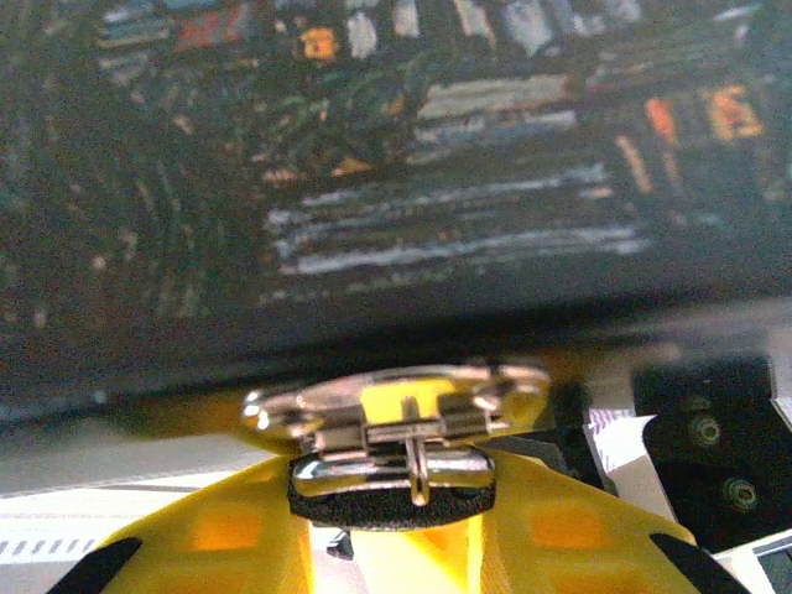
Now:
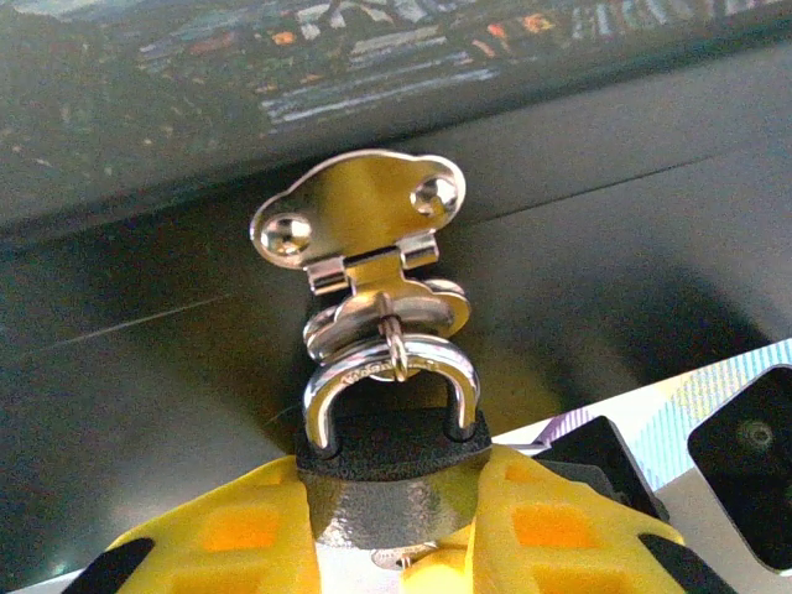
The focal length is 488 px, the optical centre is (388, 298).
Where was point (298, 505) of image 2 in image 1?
moved
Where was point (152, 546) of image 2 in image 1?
on the gripper
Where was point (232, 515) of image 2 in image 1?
moved
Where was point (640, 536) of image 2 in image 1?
on the gripper
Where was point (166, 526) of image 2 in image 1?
on the gripper
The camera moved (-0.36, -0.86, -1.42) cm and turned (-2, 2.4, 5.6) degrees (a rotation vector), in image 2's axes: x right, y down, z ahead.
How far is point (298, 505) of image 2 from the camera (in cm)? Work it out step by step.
In image 1: it moved, so can't triangulate
Depth by eye ≈ 7.2 cm
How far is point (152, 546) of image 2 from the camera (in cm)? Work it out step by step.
In image 1: it moves with the camera, so can't triangulate
Depth by eye ≈ 6.1 cm
